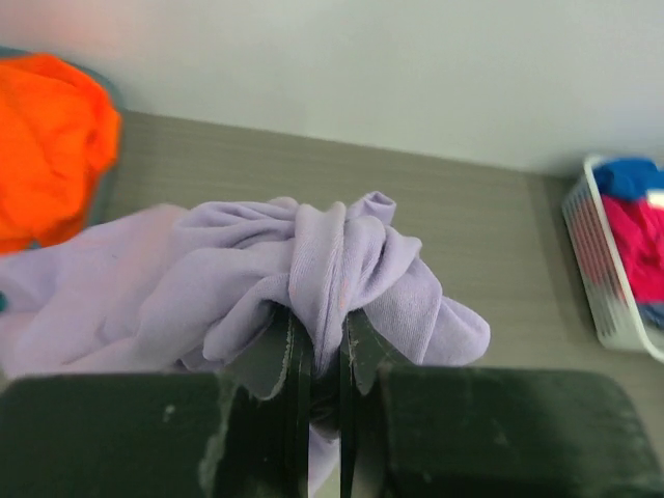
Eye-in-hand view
Question: Give the depth of the white slatted plastic basket at (600, 274) relative to the camera. Give it in centimetres.
Answer: Somewhere near 65.0 cm.

Question: Note to self: check how much farther the spot at (233, 133) is from the camera than the crumpled bright orange t-shirt at (48, 140). Give it in centimetres.
Answer: It's 18.6 cm farther away.

Question: Does the camera see the spot at (625, 112) from a shorter distance than the spot at (405, 72)?
Answer: No

Question: Distance between the white slatted plastic basket at (600, 274) and the crumpled bright orange t-shirt at (48, 140) please
Give it in centimetres.
Answer: My estimate is 79.0 cm.

Question: Find the distance between the spot at (405, 72) and the spot at (491, 291). Give it in centimetres.
Answer: Somewhere around 35.8 cm.

